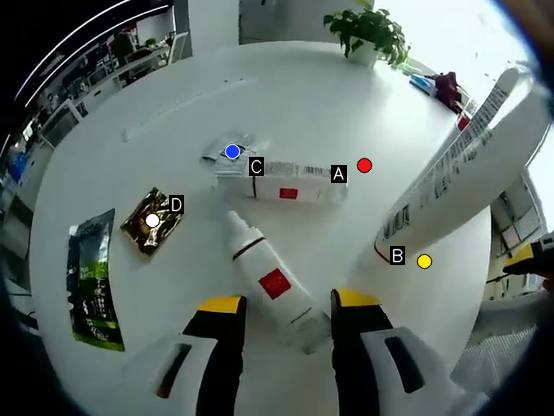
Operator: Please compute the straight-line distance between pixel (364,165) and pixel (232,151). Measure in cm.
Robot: 15.7
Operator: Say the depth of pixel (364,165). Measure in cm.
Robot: 20.3
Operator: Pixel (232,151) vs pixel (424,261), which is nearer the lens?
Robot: pixel (424,261)
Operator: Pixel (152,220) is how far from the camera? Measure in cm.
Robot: 14.9
